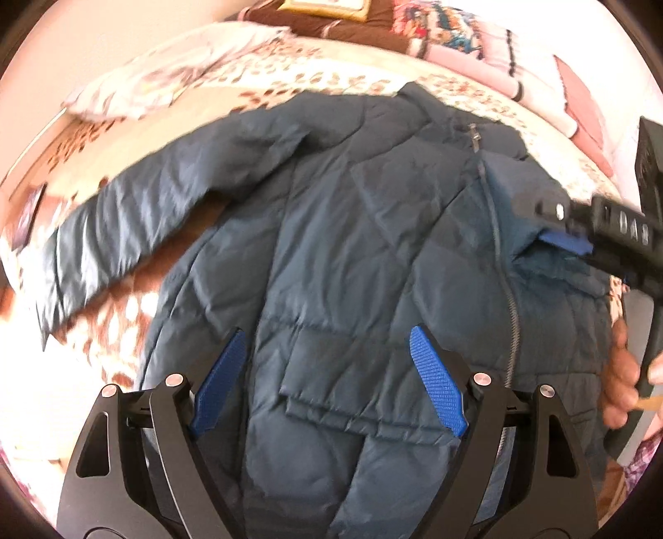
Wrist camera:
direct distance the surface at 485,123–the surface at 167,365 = 21.0 in
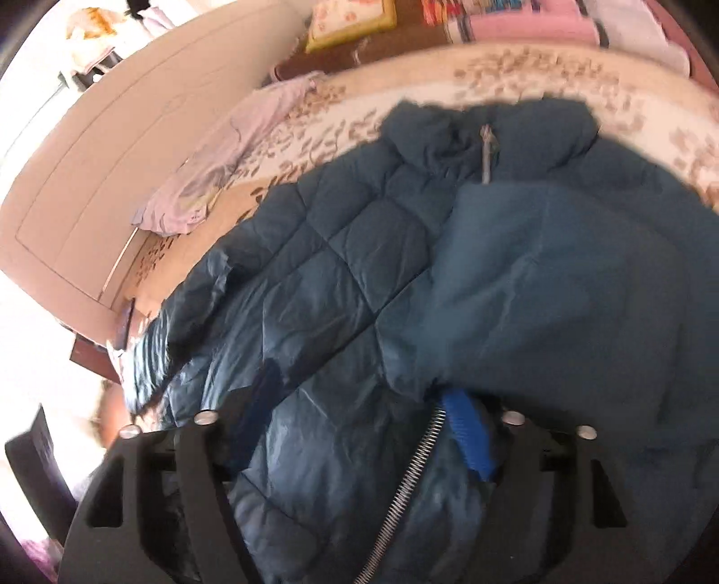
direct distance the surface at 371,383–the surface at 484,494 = 4.0 in
